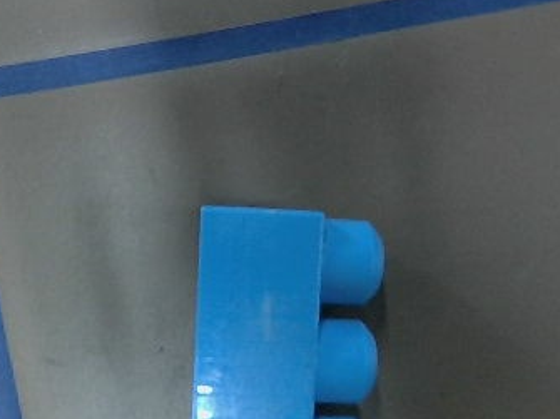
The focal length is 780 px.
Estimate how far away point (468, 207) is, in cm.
25.4
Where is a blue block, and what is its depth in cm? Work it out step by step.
Pixel: (269, 359)
Edges: (195, 360), (376, 369)
Size in pixels = √((376 - 195)² + (369 - 360)²) = 181 px
Physical size ≈ 5.5 cm
Distance from the camera = focal length × physical size / size in pixels = 780 × 5.5 / 181 = 23.7 cm
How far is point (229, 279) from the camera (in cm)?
22.4
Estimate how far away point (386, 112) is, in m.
0.251
